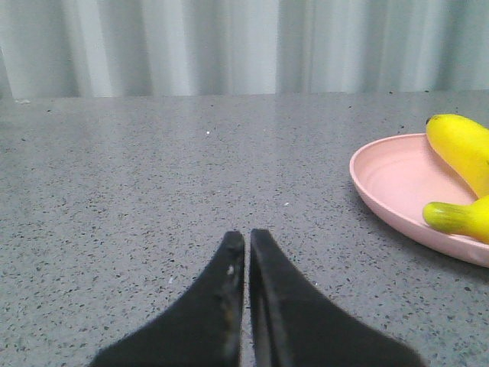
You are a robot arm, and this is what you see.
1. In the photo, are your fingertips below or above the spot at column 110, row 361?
above
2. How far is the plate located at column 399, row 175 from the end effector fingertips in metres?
0.278 m
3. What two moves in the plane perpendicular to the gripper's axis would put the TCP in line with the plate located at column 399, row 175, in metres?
right: 0.148 m; down: 0.058 m
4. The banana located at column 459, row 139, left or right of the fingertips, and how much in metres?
right: 0.186 m
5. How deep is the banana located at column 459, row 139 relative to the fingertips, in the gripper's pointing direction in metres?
0.212 m
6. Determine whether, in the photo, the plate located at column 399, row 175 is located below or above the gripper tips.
above
